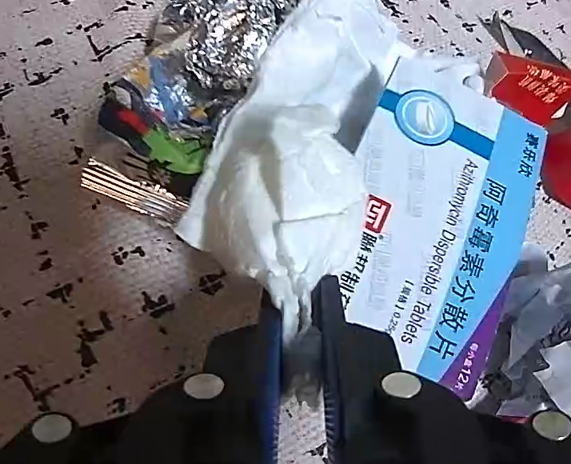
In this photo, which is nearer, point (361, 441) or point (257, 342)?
point (361, 441)

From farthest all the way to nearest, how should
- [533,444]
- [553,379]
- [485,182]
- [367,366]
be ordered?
[485,182] → [553,379] → [367,366] → [533,444]

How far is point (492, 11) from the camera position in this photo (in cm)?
26.4

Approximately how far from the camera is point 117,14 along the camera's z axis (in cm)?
19.0

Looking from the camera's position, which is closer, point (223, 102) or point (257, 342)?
point (257, 342)

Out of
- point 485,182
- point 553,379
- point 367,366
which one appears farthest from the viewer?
point 485,182

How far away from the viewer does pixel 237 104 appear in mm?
143

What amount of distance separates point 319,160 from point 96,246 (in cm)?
7.9

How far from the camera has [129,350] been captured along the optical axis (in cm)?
14.1

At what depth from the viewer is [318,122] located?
0.440ft

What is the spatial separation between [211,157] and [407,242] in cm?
6.3

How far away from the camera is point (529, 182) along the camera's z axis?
0.157 meters

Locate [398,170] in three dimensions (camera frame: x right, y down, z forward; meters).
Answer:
(0.036, -0.019, 0.153)

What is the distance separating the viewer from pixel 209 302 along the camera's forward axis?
0.506 ft

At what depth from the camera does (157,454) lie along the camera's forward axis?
2.63 inches

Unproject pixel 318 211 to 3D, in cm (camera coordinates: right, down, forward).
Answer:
(0.8, -0.5, 12.0)

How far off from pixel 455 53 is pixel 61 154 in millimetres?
199

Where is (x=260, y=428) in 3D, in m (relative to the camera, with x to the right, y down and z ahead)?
(-0.004, 0.033, 0.077)

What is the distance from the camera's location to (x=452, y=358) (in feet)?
0.439

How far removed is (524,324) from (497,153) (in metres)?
0.060

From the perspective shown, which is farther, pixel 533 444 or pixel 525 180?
pixel 525 180

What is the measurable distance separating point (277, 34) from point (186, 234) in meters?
0.065

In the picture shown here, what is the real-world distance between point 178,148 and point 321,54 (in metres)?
0.054
